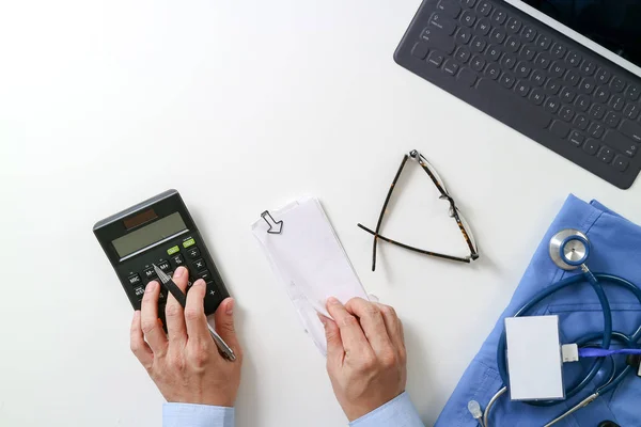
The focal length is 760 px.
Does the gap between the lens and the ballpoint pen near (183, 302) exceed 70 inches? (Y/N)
N.
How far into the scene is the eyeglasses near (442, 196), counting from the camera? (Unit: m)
0.862 meters.
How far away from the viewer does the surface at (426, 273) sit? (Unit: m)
0.871 meters.
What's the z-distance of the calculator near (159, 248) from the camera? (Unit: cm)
84.5 centimeters.
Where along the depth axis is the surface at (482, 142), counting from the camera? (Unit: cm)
87.0 centimeters.
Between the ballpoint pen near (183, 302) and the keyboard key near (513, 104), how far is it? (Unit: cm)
43.1 centimeters.
